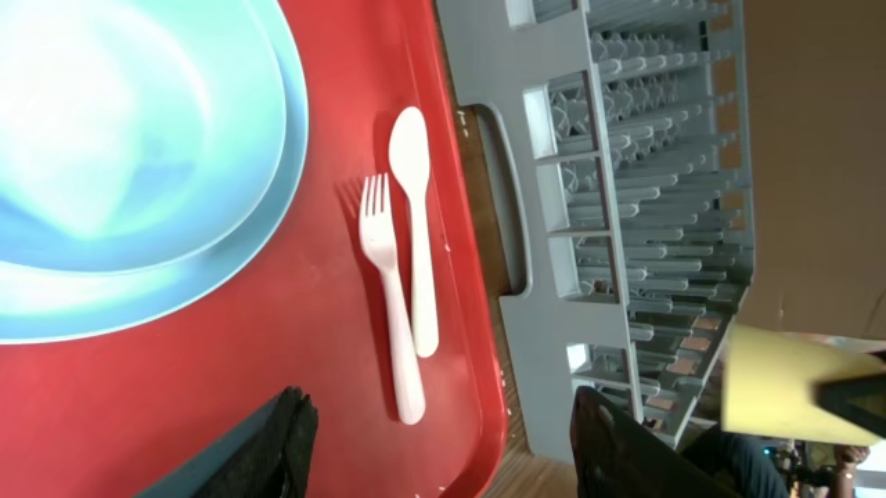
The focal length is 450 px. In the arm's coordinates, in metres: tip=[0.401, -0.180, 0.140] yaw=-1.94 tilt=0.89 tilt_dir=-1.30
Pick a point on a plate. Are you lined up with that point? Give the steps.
Plate: pixel (57, 306)
Going straight down, the gripper lands at: (205, 330)
Error right in the image ≈ -0.053 m
Error up in the image ≈ 0.015 m
Image right, in the arm's axes = (cos(yaw), sin(yaw)) = (cos(-1.94), sin(-1.94)) = (-0.361, -0.933)
Image up, in the arm's axes = (-sin(yaw), cos(yaw)) = (0.933, -0.361)
Move = error right · image right + error up · image up = -0.053 · (-0.361, -0.933) + 0.015 · (0.933, -0.361) = (0.033, 0.044) m
Target = tip + move = (0.401, -0.180) + (0.033, 0.044) = (0.434, -0.136) m
Distance to move = √(0.033² + 0.044²) = 0.055 m
Lined up (within 0.02 m)? 0.055 ≥ 0.02, so no
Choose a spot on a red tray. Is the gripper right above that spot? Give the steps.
Red tray: pixel (121, 400)
Going straight down, the gripper lands at: (205, 330)
Error right in the image ≈ -0.032 m
Error up in the image ≈ -0.025 m
Image right, in the arm's axes = (cos(yaw), sin(yaw)) = (cos(-1.94), sin(-1.94)) = (-0.361, -0.933)
Image up, in the arm's axes = (-sin(yaw), cos(yaw)) = (0.933, -0.361)
Move = error right · image right + error up · image up = -0.032 · (-0.361, -0.933) + (-0.025) · (0.933, -0.361) = (-0.012, 0.039) m
Target = tip + move = (0.401, -0.180) + (-0.012, 0.039) = (0.389, -0.141) m
Distance to move = √((-0.012)² + 0.039²) = 0.041 m
Lined up (within 0.02 m)? 0.041 ≥ 0.02, so no
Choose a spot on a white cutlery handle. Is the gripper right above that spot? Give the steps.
White cutlery handle: pixel (404, 361)
Going straight down, the gripper lands at: (205, 330)
Error right in the image ≈ 0.112 m
Error up in the image ≈ -0.029 m
Image right, in the arm's axes = (cos(yaw), sin(yaw)) = (cos(-1.94), sin(-1.94)) = (-0.361, -0.933)
Image up, in the arm's axes = (-sin(yaw), cos(yaw)) = (0.933, -0.361)
Move = error right · image right + error up · image up = 0.112 · (-0.361, -0.933) + (-0.029) · (0.933, -0.361) = (-0.067, -0.094) m
Target = tip + move = (0.401, -0.180) + (-0.067, -0.094) = (0.334, -0.274) m
Distance to move = √((-0.067)² + (-0.094)²) = 0.115 m
Lined up (within 0.02 m)? 0.115 ≥ 0.02, so no
